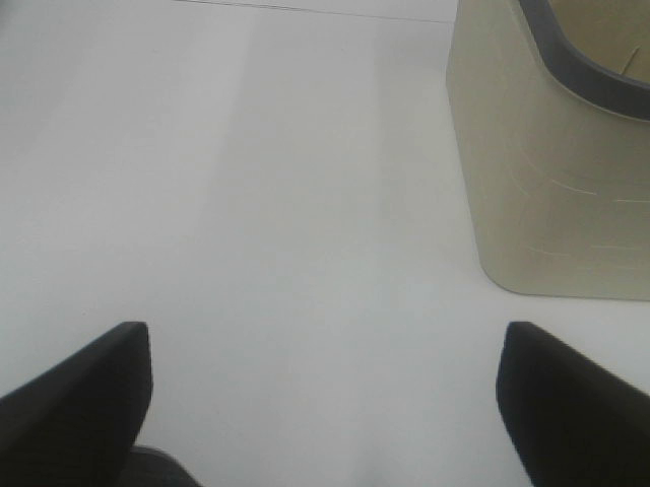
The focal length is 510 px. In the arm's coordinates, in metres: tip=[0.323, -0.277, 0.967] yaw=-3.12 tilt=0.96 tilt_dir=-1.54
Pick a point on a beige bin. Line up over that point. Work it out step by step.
Beige bin: at (554, 183)
Where the gripper would land: below the picture
Gap right in the picture ≈ 0.139 m
Gap up in the picture ≈ 0.149 m
Picture right, in the arm's axes = (cos(yaw), sin(yaw)) = (cos(-3.12), sin(-3.12)) = (-1.000, -0.022)
Picture up, in the arm's axes = (-sin(yaw), cos(yaw)) = (0.022, -1.000)
Move = gap right × picture right + gap up × picture up = 0.139 × (-1.000, -0.022) + 0.149 × (0.022, -1.000) = (-0.136, -0.152) m
Target = tip + move = (0.323, -0.277) + (-0.136, -0.152) = (0.187, -0.429) m
Distance to move = √((-0.136)² + (-0.152)²) = 0.204 m
Lined up already (within 0.02 m)? 0.204 ≥ 0.02, so no
